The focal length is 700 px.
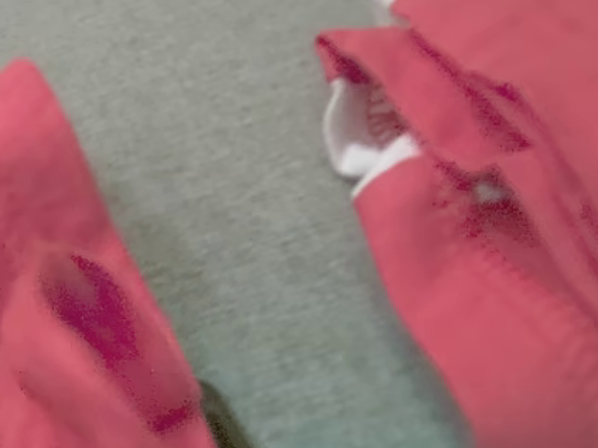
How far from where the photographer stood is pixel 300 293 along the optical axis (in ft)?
0.368

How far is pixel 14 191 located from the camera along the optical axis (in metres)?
0.098

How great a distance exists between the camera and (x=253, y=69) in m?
0.157

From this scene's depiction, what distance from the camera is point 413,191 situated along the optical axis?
0.106m

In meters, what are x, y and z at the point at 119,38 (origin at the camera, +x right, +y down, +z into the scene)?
(-0.043, -0.045, 0.175)

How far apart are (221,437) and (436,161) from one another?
0.156 feet

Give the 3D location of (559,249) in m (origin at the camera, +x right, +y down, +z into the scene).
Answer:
(0.029, 0.004, 0.094)

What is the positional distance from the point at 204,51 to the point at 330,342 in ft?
0.281

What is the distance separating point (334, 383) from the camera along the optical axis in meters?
0.101

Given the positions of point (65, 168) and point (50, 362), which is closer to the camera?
point (50, 362)

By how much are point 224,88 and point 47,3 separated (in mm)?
80

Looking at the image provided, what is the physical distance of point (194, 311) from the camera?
0.359 ft

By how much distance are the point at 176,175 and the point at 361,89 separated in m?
0.034

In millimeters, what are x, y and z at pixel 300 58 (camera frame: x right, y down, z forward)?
(-1, -34, 159)

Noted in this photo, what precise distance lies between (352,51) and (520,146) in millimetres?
35

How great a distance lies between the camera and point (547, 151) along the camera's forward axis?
98 mm

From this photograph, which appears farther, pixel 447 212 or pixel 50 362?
pixel 447 212

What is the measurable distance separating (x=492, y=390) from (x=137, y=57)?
0.370ft

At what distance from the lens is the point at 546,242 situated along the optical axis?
0.095m

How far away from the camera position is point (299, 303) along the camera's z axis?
111mm
